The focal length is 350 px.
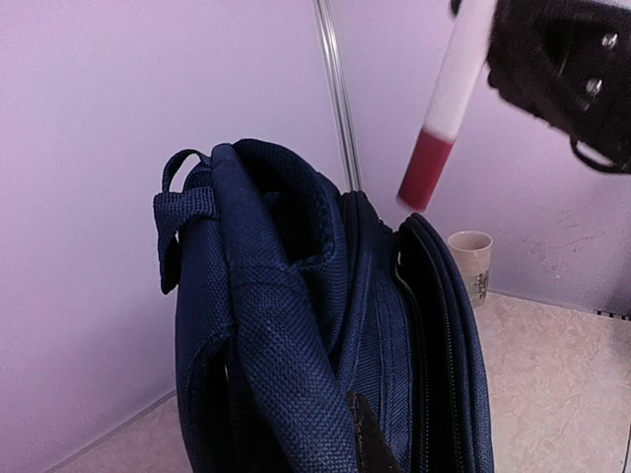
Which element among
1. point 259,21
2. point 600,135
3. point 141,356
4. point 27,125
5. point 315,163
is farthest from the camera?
point 315,163

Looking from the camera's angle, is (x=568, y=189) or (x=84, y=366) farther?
(x=568, y=189)

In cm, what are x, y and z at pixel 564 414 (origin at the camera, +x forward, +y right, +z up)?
(37.2, 36.3, -25.9)

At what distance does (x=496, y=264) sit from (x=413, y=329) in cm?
72.7

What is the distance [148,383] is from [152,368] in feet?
0.11

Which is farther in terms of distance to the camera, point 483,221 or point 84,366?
point 483,221

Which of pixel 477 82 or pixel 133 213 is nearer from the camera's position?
pixel 133 213

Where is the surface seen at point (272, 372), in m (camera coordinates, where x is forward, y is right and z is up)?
(0.063, -0.008, -0.026)

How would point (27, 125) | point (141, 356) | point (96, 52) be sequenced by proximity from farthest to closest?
point (141, 356) > point (96, 52) > point (27, 125)

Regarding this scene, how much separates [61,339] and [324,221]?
0.56 m

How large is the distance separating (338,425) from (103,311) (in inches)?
22.55

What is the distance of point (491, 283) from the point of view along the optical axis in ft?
2.53

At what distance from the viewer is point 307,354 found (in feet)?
0.22

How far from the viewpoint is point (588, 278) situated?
59.1 centimetres

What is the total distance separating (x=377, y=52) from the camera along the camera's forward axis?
0.73 metres

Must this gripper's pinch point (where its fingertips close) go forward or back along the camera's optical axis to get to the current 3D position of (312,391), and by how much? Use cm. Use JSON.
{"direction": "back", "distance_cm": 3.2}

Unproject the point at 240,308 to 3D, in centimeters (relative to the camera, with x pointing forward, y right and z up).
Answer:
(7.3, -1.6, -1.5)

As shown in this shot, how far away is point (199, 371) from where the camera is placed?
74mm

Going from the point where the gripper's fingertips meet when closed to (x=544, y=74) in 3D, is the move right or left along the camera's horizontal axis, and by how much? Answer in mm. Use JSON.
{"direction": "right", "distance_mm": 78}

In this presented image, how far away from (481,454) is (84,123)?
596mm

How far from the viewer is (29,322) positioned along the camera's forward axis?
1.319 feet

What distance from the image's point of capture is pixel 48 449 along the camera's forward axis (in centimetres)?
40.9

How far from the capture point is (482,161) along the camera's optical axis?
2.219 feet

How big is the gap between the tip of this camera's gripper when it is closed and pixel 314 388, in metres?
0.04

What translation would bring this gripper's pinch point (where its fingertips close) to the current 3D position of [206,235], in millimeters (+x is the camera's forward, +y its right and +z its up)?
(0, -32, 51)

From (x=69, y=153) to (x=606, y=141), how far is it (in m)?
0.60

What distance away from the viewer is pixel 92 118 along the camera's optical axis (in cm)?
44.8
